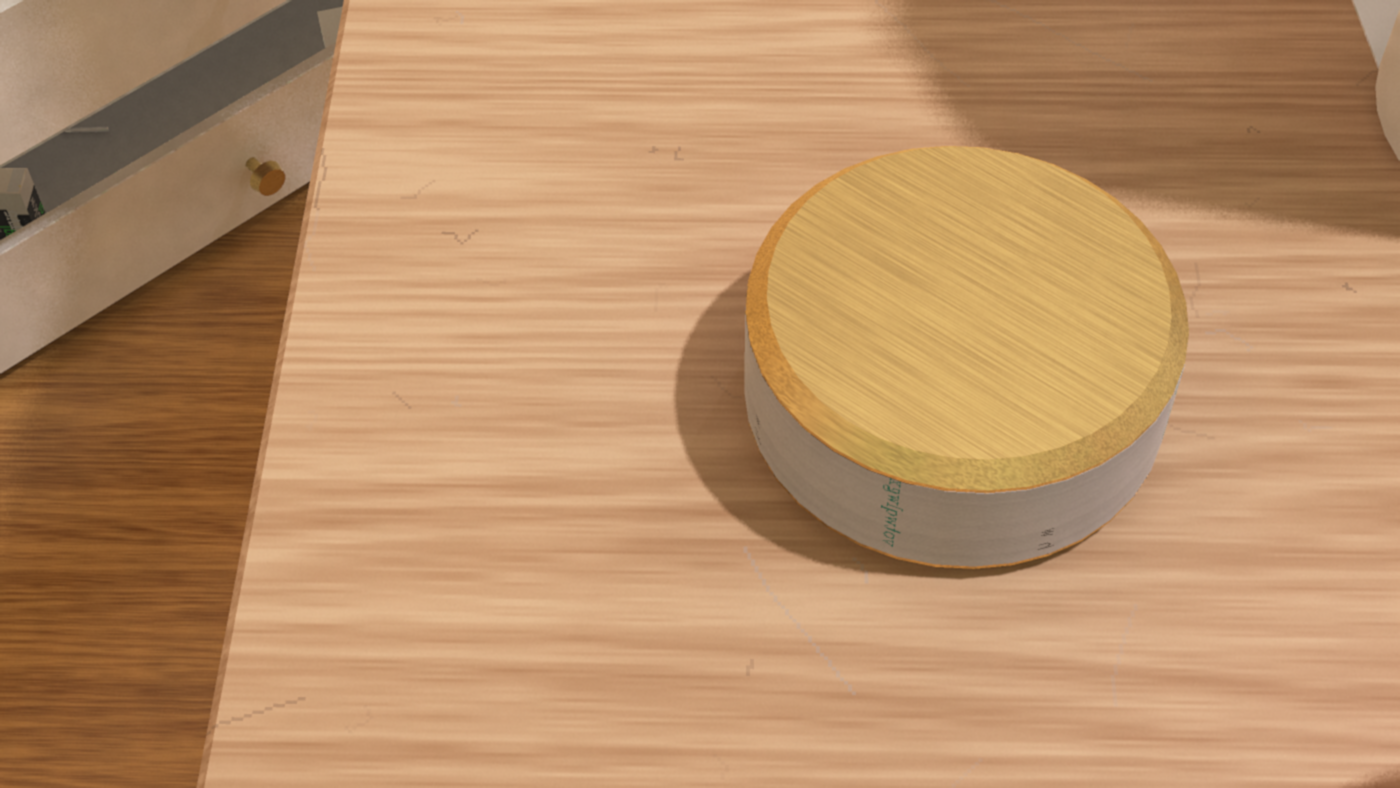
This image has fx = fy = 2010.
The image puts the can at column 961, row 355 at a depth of 37.6 cm.
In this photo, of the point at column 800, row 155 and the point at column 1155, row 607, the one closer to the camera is the point at column 1155, row 607.
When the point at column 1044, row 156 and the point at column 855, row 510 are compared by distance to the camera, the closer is the point at column 855, row 510.
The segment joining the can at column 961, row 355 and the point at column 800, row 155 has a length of 9.5 cm.
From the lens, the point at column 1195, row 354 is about 41.9 cm away.
